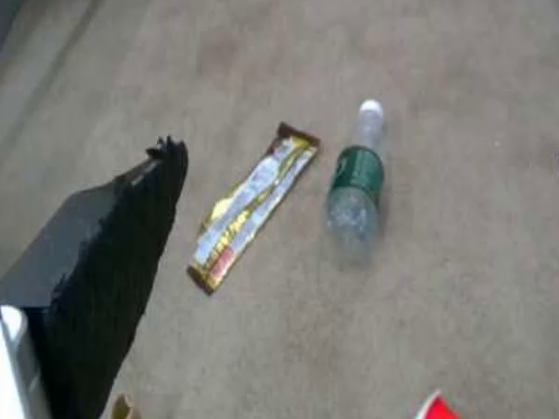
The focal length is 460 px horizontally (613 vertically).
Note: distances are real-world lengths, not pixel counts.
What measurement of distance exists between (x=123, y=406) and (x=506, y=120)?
48.8 cm

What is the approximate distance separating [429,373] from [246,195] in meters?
0.298

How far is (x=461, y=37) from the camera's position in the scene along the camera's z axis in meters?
0.653

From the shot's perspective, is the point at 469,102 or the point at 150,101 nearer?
the point at 469,102

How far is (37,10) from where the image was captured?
120.6 centimetres

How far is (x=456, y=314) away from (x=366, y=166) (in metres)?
0.150

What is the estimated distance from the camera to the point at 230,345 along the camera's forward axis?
51.6 centimetres

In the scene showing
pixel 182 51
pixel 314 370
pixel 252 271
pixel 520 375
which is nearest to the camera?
pixel 520 375

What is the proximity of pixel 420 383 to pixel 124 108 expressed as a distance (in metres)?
0.634

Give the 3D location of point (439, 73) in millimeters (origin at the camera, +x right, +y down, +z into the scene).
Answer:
(231, -147, 628)

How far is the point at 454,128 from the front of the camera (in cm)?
56.5

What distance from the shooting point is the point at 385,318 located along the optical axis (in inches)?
18.43

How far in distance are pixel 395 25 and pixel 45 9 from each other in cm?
91.6

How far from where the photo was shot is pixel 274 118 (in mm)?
692

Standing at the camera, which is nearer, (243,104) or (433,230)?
(433,230)

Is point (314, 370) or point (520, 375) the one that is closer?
point (520, 375)

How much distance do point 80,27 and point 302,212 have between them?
0.761 metres

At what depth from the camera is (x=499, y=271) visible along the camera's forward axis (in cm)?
44.9

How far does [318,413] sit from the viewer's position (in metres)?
0.443

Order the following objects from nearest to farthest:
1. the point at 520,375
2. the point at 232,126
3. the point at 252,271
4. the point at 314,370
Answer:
the point at 520,375 < the point at 314,370 < the point at 252,271 < the point at 232,126

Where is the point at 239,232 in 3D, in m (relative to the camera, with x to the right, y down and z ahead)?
(-0.048, 0.021, 0.590)

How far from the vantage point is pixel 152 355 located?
544 mm

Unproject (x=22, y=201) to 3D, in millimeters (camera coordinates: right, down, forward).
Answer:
(-405, -12, 783)
